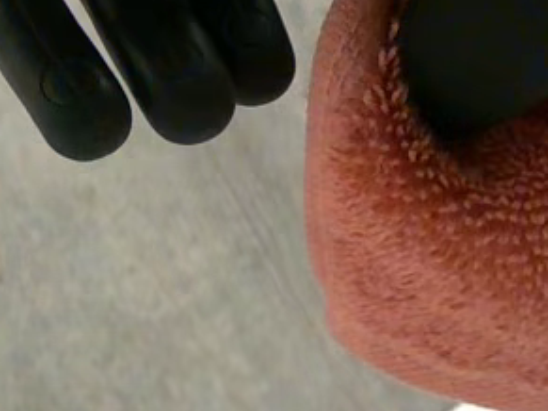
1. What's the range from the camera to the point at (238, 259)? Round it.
~77 centimeters
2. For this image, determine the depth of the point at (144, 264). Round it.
~74 centimeters
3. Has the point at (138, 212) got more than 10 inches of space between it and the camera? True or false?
true
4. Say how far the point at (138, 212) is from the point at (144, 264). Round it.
~5 centimeters
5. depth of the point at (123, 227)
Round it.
~73 centimeters
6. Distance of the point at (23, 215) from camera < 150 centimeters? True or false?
true
